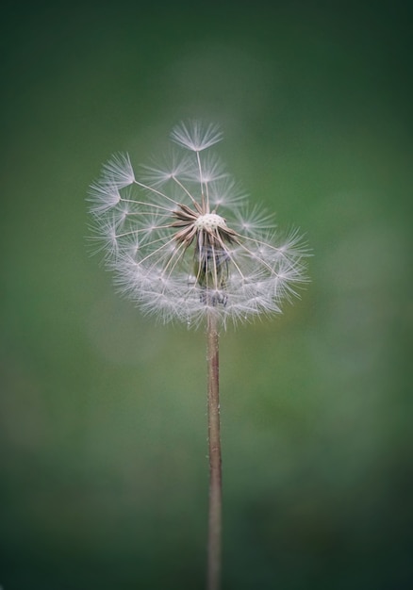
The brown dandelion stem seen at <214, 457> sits 0.14 m from the camera.
